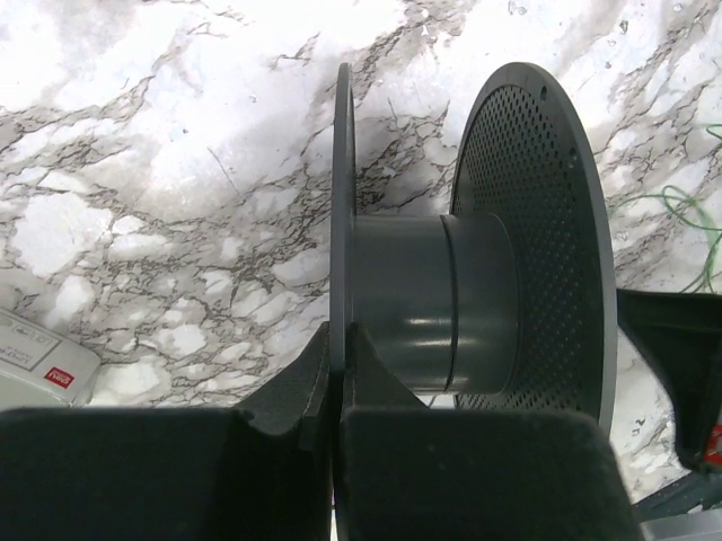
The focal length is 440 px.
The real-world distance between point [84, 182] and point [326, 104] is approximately 5.9 inches.
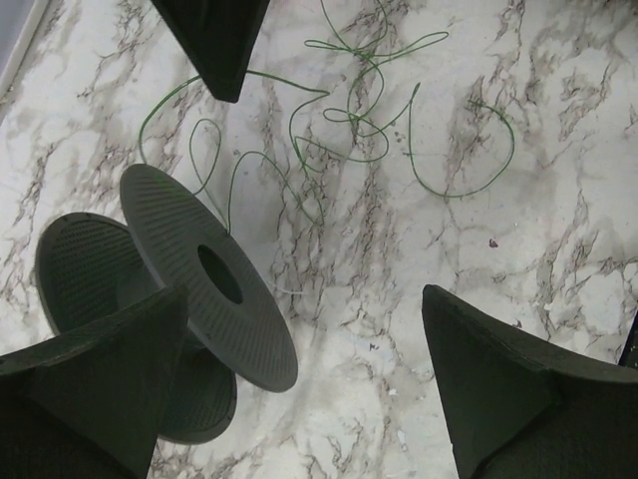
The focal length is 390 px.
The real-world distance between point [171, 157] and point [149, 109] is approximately 2.5 inches.
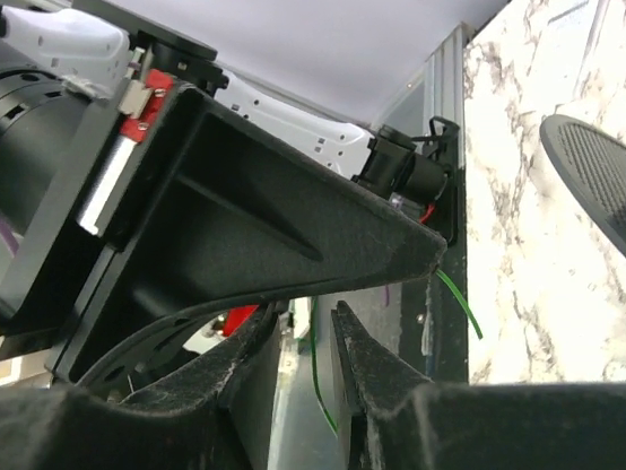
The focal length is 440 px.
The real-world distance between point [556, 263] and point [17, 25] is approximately 17.5 inches.
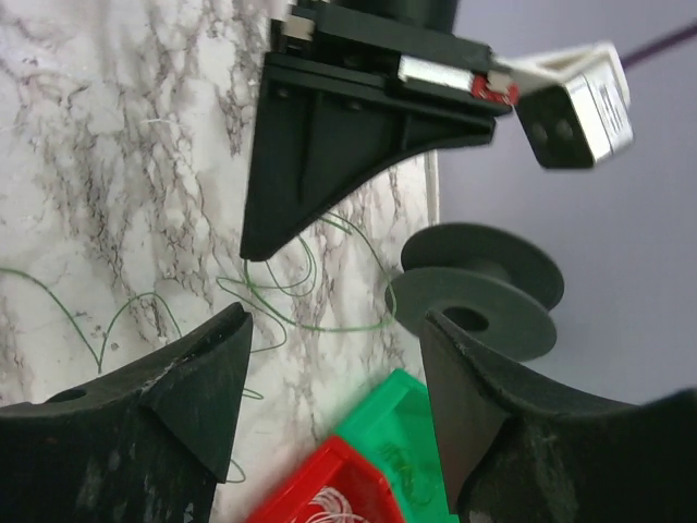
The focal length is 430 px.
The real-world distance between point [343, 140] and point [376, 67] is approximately 1.3 inches.
